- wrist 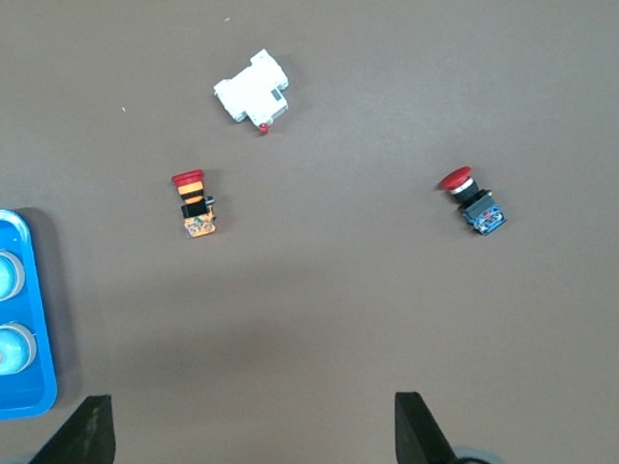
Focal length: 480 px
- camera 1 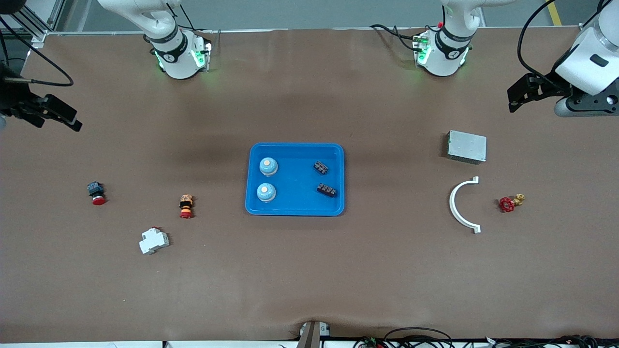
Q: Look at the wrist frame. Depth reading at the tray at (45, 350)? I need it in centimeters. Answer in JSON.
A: {"estimate_cm": 57.6}
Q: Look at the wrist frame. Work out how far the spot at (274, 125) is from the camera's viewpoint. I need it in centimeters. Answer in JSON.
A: {"estimate_cm": 57.7}
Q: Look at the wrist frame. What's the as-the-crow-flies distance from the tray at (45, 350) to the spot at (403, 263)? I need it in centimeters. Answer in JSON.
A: {"estimate_cm": 45.4}
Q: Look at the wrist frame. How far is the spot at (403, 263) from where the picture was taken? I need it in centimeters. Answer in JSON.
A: {"estimate_cm": 59.1}
